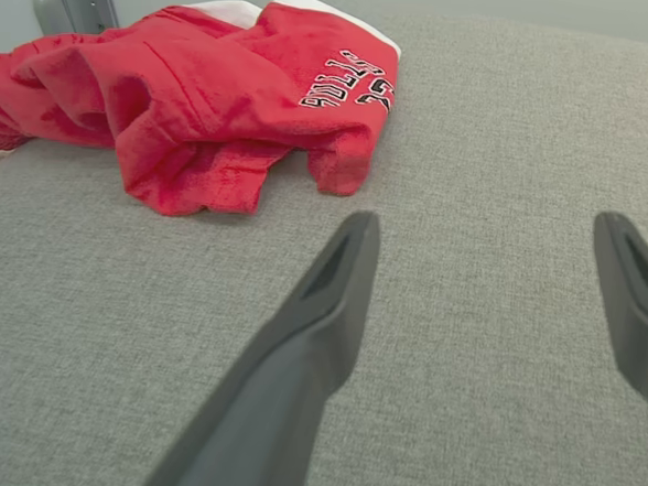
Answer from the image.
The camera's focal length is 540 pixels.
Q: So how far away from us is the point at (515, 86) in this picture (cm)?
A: 33.6
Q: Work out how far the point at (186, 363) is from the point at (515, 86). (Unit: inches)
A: 10.1
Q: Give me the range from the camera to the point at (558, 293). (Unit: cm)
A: 21.9
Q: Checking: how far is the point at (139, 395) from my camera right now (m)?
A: 0.217
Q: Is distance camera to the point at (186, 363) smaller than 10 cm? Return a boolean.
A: False
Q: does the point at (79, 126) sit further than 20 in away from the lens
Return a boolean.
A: False
